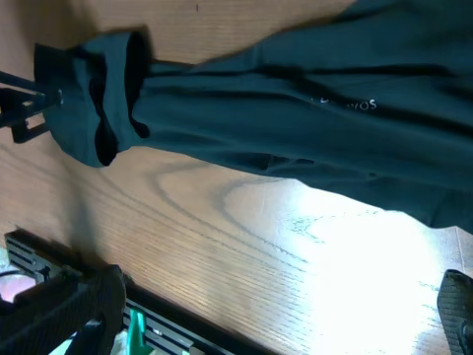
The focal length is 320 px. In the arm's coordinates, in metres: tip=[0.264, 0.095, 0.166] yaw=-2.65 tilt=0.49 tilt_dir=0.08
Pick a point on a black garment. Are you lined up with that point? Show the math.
Black garment: pixel (410, 105)
Spot straight below the gripper: (378, 176)
Error right in the image ≈ 0.017 m
Error up in the image ≈ 0.051 m
Image right, in the arm's axes = (cos(yaw), sin(yaw)) = (cos(-2.65), sin(-2.65)) = (-0.882, -0.472)
Image up, in the arm's axes = (-sin(yaw), cos(yaw)) = (0.472, -0.882)
Move = error right × image right + error up × image up = 0.017 × (-0.882, -0.472) + 0.051 × (0.472, -0.882) = (0.009, -0.053) m
Goal = tip + move = (0.264, 0.095) + (0.009, -0.053) = (0.273, 0.042) m
Distance to move = √(0.009² + (-0.053)²) = 0.054 m
Lined up (within 0.02 m)? 0.054 ≥ 0.02, so no
